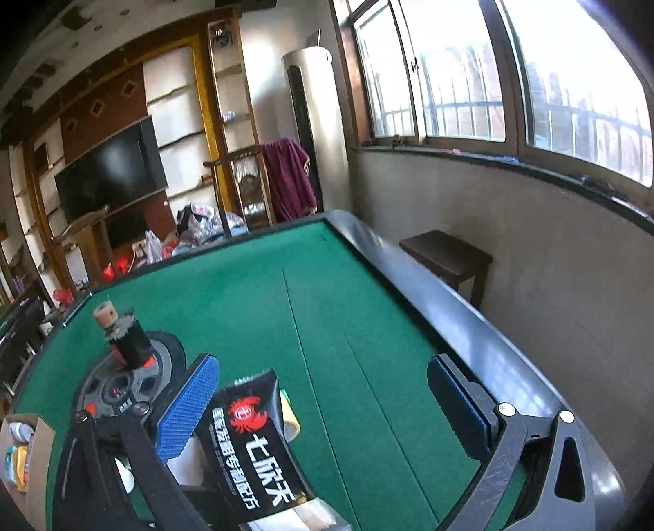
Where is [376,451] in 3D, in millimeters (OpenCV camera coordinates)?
(41, 129, 155)

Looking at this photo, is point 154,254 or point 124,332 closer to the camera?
point 124,332

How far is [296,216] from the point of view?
3.788 ft

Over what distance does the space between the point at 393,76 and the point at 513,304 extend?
158.7cm

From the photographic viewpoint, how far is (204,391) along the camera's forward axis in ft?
0.300

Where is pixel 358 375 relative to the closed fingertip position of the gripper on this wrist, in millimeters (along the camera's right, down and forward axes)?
(32, 52, 94)

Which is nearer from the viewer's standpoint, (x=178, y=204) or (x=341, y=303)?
(x=341, y=303)

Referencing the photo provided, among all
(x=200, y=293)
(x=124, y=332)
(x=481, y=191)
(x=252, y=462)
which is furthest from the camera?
(x=481, y=191)

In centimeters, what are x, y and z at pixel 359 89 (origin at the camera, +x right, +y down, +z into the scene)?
(28.0, -146.4, 148.3)

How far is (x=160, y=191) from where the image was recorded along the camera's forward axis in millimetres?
1695

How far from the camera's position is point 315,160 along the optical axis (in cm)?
167.6

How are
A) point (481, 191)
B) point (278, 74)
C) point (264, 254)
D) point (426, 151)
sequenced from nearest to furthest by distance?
point (264, 254) → point (481, 191) → point (426, 151) → point (278, 74)

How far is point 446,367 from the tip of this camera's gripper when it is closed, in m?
0.063

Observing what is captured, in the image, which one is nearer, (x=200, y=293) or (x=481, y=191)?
(x=200, y=293)

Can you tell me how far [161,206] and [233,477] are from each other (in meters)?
2.340

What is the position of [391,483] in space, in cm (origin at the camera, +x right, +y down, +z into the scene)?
(4.9, 14.2, 13.0)

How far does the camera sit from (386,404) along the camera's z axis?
0.190 meters

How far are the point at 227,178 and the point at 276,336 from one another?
198.2cm

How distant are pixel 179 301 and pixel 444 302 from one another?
0.420 m

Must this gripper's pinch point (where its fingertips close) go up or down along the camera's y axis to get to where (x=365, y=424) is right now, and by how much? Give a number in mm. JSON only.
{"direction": "down", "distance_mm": 79}

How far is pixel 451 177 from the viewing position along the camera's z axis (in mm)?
960

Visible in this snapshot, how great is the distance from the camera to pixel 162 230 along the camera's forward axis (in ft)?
6.280

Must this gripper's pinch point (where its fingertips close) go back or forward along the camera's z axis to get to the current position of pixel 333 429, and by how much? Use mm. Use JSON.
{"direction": "forward", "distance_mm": 50}

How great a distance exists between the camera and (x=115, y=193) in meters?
1.521

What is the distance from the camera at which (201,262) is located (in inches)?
20.78

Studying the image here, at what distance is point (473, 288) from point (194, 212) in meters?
1.800

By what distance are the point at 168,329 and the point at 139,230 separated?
84.81 inches
